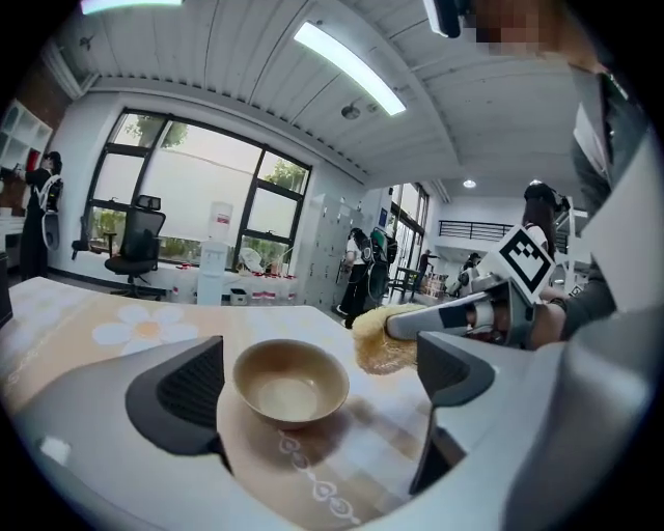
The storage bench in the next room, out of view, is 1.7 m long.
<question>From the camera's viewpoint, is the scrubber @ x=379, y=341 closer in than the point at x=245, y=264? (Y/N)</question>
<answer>Y</answer>
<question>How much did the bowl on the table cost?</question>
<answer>Can't tell from the photo</answer>
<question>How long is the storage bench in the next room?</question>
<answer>The storage bench is 1.7 m long.</answer>
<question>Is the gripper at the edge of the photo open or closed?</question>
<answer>Open</answer>
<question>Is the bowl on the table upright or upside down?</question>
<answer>Upright</answer>
